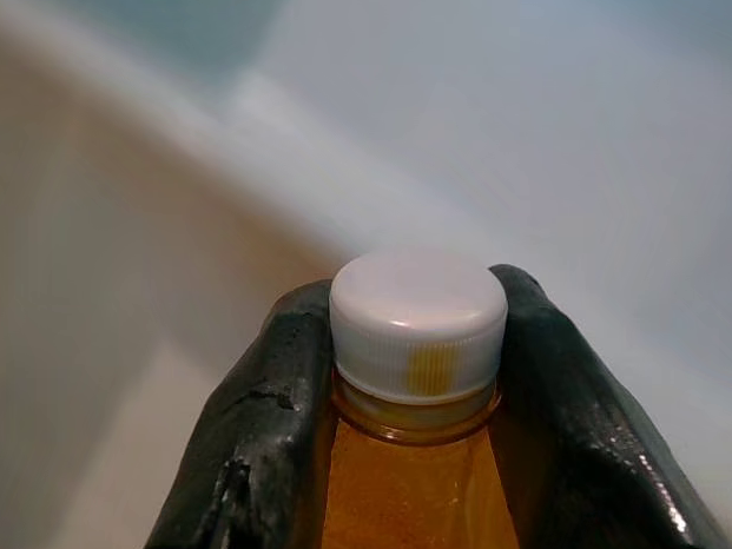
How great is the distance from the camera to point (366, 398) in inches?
2.82

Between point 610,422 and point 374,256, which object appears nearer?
point 610,422

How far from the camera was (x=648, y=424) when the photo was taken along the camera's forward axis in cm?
6.1

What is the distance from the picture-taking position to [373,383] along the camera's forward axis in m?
0.070

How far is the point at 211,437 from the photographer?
59 millimetres

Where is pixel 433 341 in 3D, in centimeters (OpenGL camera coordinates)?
(1.0, -0.9, -6.7)

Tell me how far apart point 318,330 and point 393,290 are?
0.043ft

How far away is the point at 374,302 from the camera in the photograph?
72 mm

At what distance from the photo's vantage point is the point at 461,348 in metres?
0.068

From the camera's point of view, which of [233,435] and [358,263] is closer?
[233,435]

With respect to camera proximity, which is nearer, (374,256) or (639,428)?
(639,428)

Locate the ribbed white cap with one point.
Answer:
(419,323)

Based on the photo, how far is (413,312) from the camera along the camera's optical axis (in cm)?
7.0

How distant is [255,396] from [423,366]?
0.078 ft

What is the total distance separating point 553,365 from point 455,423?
0.059 ft

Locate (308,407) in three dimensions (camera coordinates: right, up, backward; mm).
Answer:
(-7, -17, -62)

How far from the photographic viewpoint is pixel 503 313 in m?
0.072
